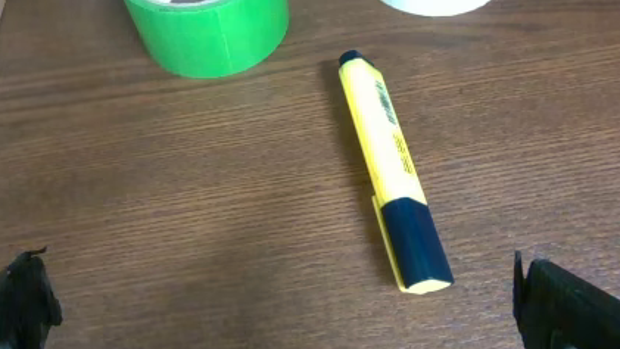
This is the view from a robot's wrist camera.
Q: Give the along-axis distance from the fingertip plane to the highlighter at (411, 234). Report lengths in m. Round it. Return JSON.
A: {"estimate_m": 0.07}
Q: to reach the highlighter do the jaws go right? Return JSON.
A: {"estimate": true}
